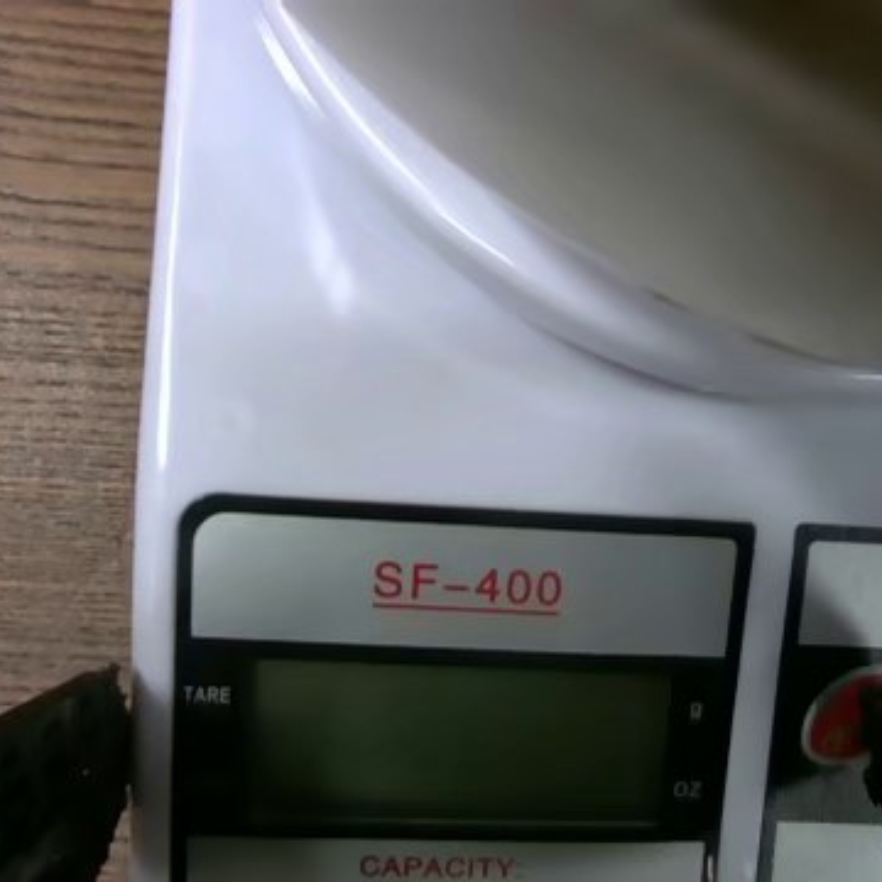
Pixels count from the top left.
Would the display make it through a 0.04 m-wide passage?
Yes.
How long is the display? Answer in meters.
0.05 m.
So how far away from us is the display in this picture? Answer in meters.
0.10 m.
